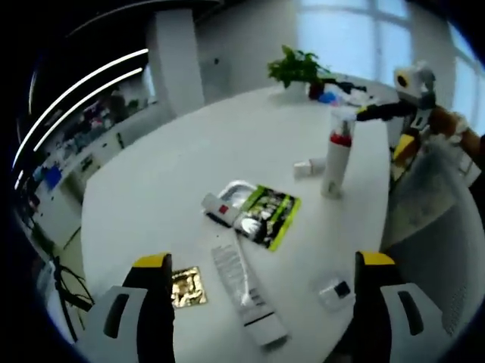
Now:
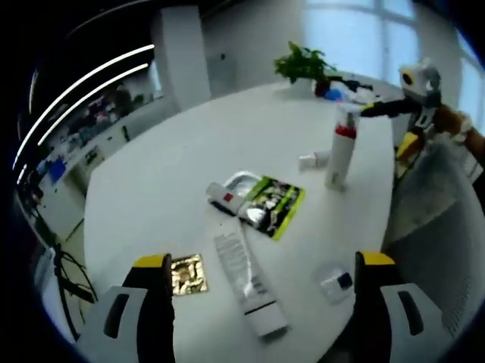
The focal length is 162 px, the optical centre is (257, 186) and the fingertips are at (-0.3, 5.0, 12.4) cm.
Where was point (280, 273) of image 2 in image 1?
[278, 283]
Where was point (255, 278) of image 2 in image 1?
[253, 290]
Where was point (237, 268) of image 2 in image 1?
[234, 281]
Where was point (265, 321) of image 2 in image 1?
[265, 332]
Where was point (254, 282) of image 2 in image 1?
[252, 294]
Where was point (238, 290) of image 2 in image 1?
[237, 301]
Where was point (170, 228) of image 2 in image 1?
[167, 239]
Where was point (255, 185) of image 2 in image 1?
[250, 195]
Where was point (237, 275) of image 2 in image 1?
[235, 287]
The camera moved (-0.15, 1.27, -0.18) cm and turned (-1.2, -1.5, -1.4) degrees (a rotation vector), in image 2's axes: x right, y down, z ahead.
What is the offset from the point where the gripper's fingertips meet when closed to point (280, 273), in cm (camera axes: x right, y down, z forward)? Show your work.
Match in image 1: (278, 283)
Lens distortion: too large to triangulate
Estimated depth ≈ 19.8 cm
Right of the camera ≈ 3.1 cm
Down from the camera ≈ 12.0 cm
From the fingertips = (right, down, depth) - fingertips = (3.1, 12.0, 19.8) - (-0.3, 5.0, 12.4) = (3.4, 7.0, 7.4) cm
Would closing now pinch that exact spot? no
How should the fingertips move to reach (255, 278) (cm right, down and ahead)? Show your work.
Match in image 1: (253, 290)
Lens distortion: too large to triangulate
Estimated depth ≈ 17.4 cm
Right of the camera ≈ -0.3 cm
Down from the camera ≈ 11.2 cm
From the fingertips = (right, down, depth) - fingertips = (-0.3, 11.2, 17.4) - (-0.3, 5.0, 12.4) = (0.0, 6.2, 5.0) cm
Would closing now pinch that exact spot? no
